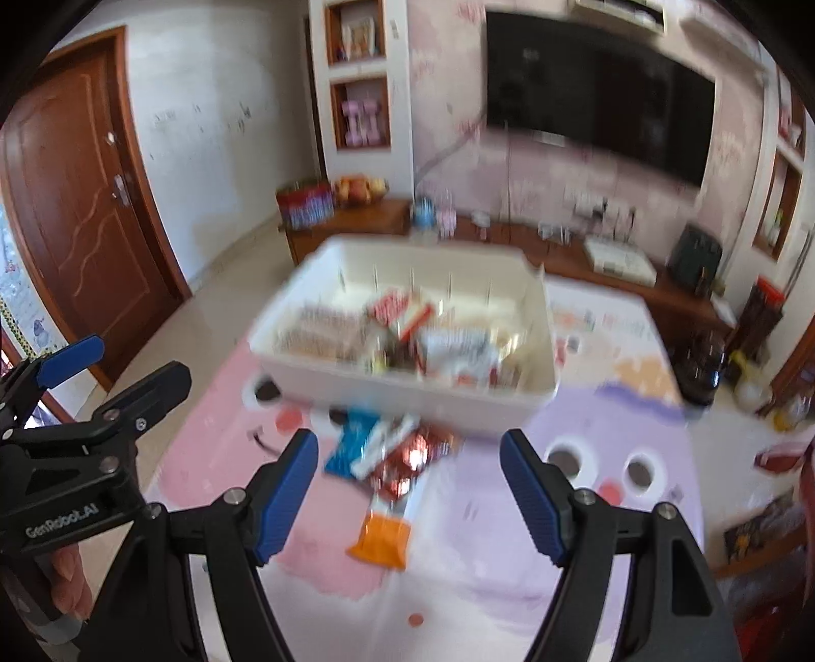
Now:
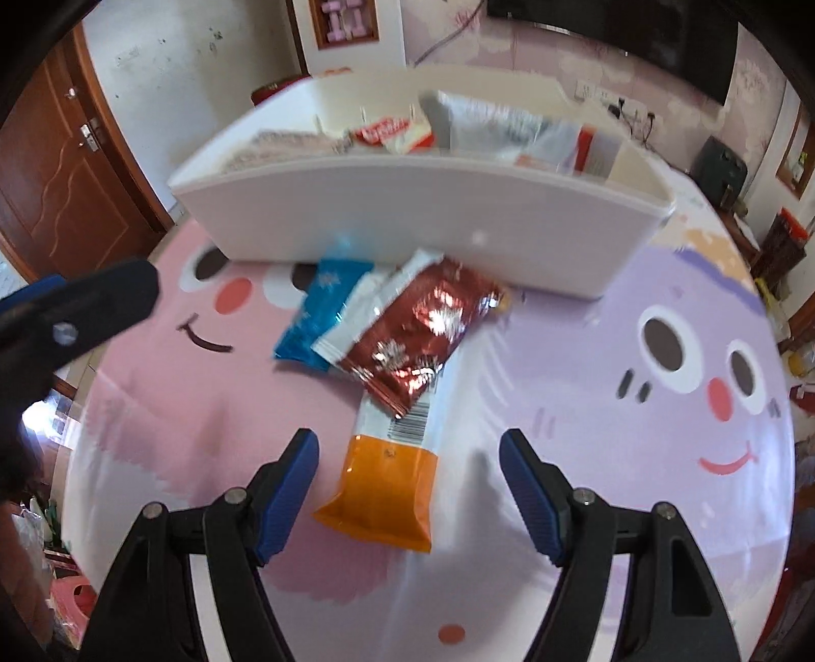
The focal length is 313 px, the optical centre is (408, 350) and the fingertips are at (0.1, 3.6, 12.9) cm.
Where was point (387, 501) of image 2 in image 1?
[384, 546]
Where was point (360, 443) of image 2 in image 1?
[371, 518]
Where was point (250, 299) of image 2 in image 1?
[301, 425]
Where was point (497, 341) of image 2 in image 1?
[448, 465]
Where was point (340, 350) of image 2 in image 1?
[363, 472]
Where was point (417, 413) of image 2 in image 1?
[401, 503]
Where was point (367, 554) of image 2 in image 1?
[371, 572]
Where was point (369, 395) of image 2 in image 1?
[377, 494]
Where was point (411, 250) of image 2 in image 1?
[402, 413]
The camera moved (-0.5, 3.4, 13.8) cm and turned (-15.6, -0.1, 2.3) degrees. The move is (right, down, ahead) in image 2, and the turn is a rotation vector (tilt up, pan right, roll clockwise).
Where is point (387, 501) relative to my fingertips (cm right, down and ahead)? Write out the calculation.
Match in image 1: (384, 546)
Lens distortion: too large to triangulate
Estimated depth ~ 11.3 cm
Right of the camera ~ -0.8 cm
Down from the camera ~ 6.0 cm
From the fingertips = (right, down, depth) - fingertips = (-0.8, 6.0, 11.3) - (0.1, 3.6, 12.9) = (-0.9, 2.4, -1.6) cm
Between the fingers? no
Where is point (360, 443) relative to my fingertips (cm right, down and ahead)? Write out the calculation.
Match in image 1: (371, 518)
Lens distortion: too large to triangulate
Estimated depth ~ 12.2 cm
Right of the camera ~ -2.0 cm
Down from the camera ~ 3.8 cm
From the fingertips = (right, down, depth) - fingertips = (-2.0, 3.8, 12.2) - (0.1, 3.6, 12.9) = (-2.1, 0.2, -0.7) cm
Between the fingers? maybe
